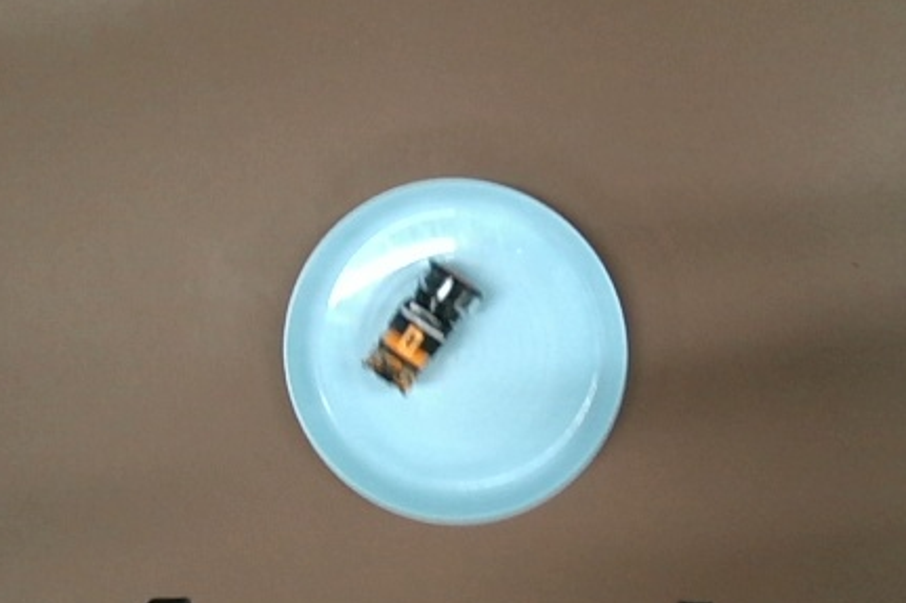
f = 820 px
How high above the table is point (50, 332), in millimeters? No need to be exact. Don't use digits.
Zero millimetres
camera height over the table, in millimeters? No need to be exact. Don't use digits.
Four hundred fifty-three millimetres
